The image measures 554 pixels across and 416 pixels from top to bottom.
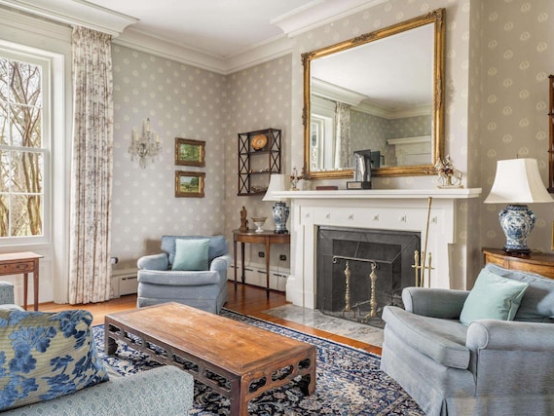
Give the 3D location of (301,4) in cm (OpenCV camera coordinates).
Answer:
(26, -217, 425)

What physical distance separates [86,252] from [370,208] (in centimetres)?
315

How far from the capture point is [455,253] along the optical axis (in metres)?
3.45

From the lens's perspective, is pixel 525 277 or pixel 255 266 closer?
pixel 525 277

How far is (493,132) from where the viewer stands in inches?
140

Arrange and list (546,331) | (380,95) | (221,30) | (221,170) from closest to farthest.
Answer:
(546,331), (380,95), (221,30), (221,170)

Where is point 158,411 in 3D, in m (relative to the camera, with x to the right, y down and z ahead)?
(-0.39, 0.66, 1.28)

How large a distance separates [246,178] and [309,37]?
2060 mm

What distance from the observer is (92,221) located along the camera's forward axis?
4466 millimetres

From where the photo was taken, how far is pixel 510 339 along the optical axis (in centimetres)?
188

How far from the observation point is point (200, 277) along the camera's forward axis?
3.86 metres

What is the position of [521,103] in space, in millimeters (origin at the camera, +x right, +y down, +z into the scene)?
(2057, -877, 3386)

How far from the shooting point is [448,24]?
3479mm

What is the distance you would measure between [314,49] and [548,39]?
218 centimetres

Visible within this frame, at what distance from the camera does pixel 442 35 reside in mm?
3488

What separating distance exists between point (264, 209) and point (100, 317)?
2447 millimetres

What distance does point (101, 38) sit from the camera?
14.9 feet

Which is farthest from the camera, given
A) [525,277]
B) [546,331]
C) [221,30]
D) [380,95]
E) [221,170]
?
[221,170]

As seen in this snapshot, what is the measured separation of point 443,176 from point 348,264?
134cm

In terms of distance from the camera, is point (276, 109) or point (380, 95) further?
point (276, 109)

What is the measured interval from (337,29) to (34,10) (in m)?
3.15

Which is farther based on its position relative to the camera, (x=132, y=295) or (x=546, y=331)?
(x=132, y=295)

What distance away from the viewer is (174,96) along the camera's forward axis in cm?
540
